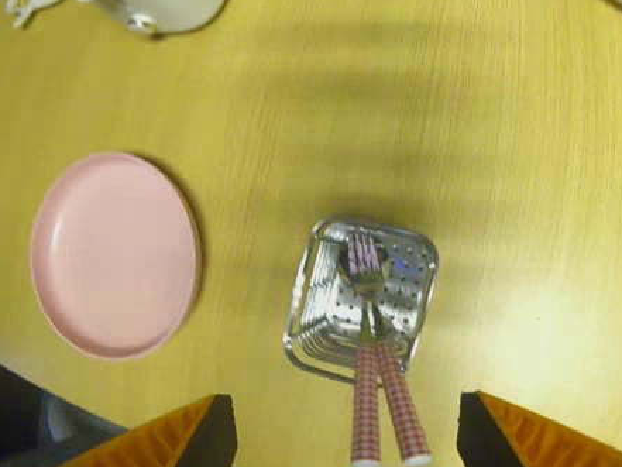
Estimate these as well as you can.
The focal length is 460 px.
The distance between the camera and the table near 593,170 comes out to 30.3 cm.
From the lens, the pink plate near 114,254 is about 41.1 cm away.
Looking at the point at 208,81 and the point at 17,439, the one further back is the point at 17,439.
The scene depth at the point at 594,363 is 28.8 cm.
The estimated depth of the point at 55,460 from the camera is 111.5 cm.
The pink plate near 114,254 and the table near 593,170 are 42.2 cm apart.
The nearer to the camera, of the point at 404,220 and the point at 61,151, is the point at 404,220.
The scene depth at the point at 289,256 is 36.9 cm.
